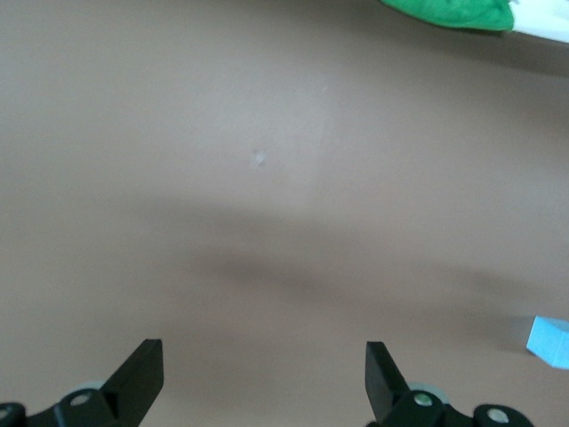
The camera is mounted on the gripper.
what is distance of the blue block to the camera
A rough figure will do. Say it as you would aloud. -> Fifty-eight centimetres
